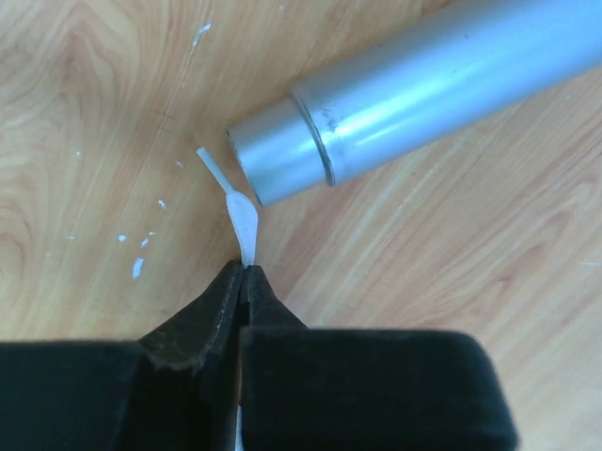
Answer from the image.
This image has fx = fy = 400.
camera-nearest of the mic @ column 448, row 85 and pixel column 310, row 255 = the mic @ column 448, row 85
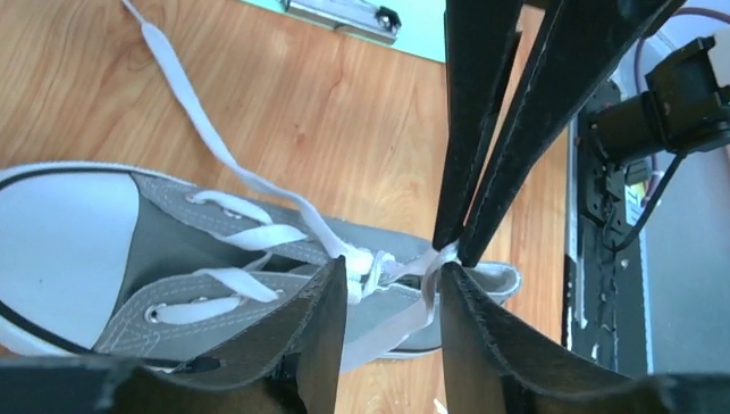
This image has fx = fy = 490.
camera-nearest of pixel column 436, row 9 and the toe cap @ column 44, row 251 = the toe cap @ column 44, row 251
